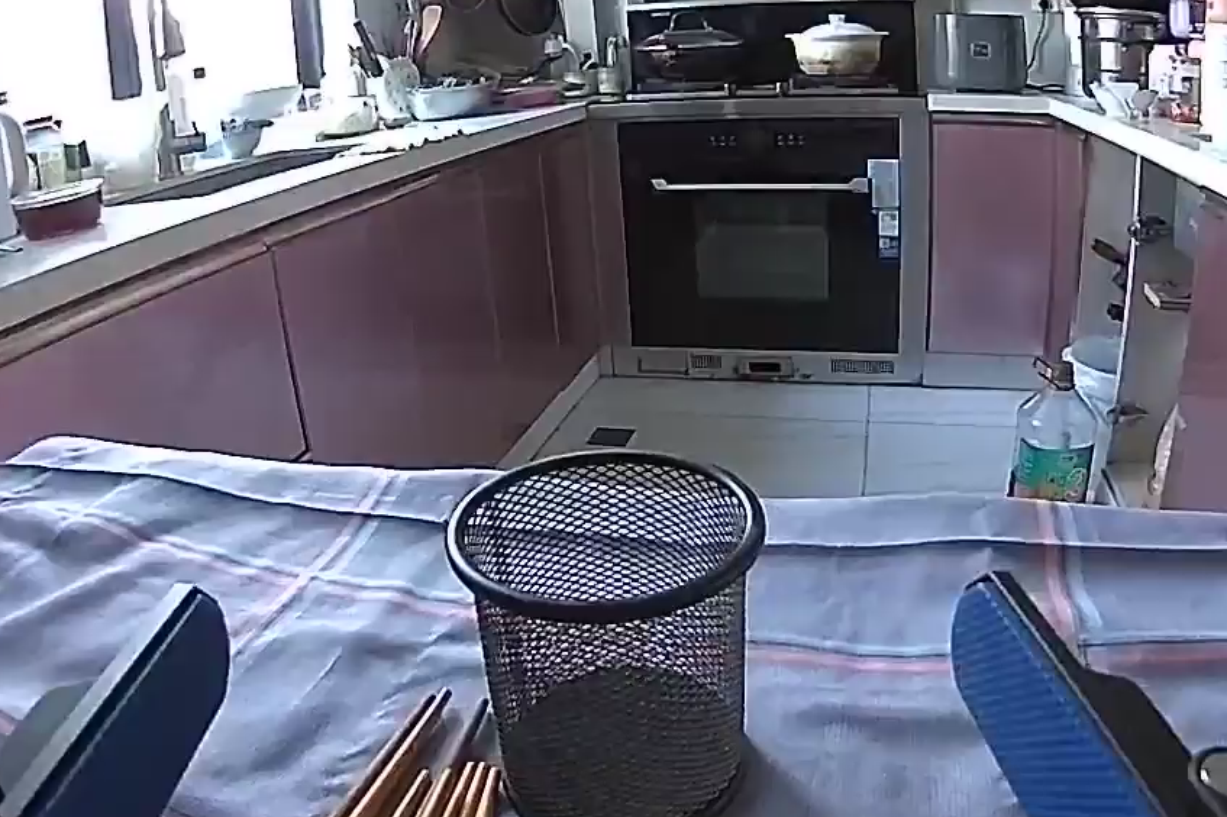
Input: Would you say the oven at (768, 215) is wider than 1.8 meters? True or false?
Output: false
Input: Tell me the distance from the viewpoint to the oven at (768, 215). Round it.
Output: 2.3 meters
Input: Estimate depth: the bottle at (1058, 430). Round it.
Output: 1.6 meters
